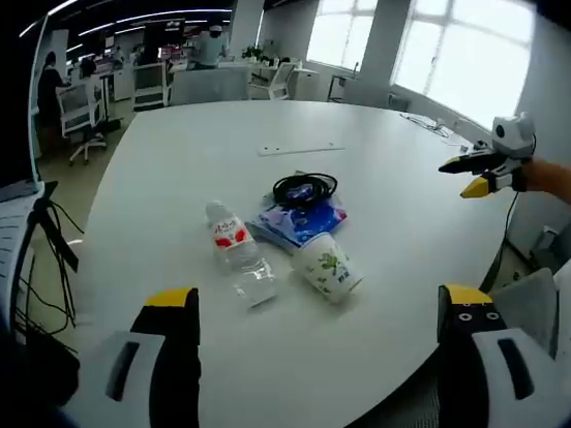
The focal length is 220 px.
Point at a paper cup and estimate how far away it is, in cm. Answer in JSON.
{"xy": [320, 261], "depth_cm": 26.4}
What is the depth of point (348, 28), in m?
3.06
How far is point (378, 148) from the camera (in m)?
0.79
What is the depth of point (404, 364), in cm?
20.4
